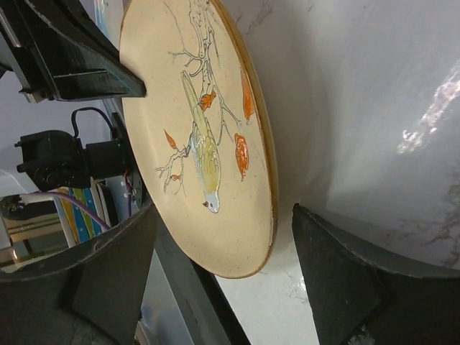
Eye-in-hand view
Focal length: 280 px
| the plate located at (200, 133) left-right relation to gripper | left |
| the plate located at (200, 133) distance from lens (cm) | 20.2 |
